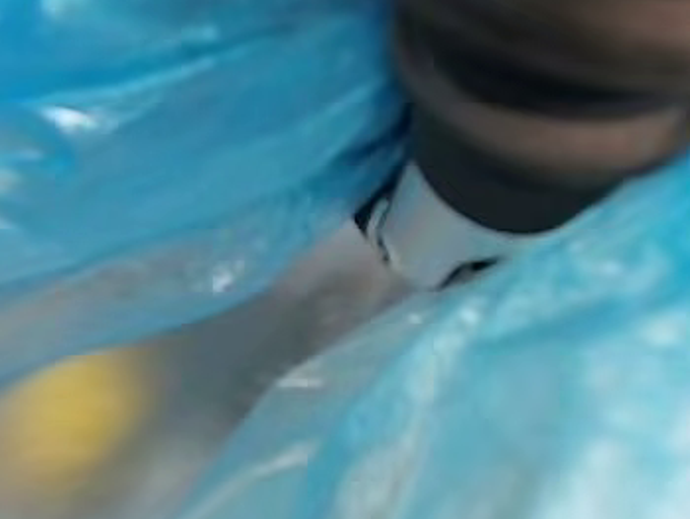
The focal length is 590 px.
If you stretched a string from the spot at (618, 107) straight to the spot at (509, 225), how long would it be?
3 centimeters

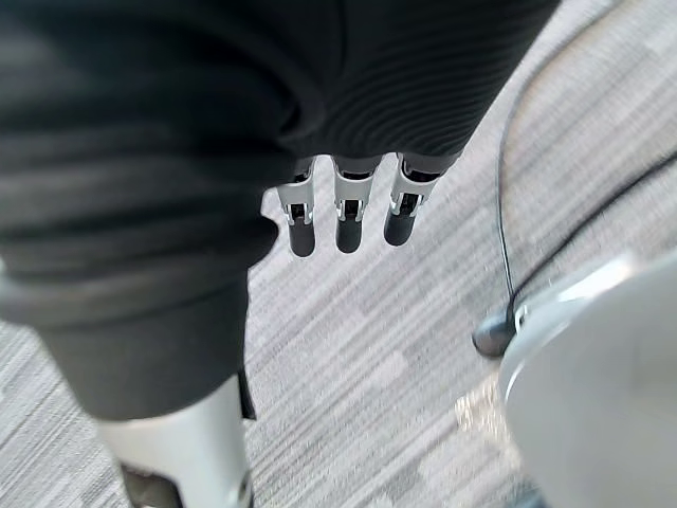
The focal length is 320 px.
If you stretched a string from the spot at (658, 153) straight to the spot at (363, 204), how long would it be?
58 centimeters

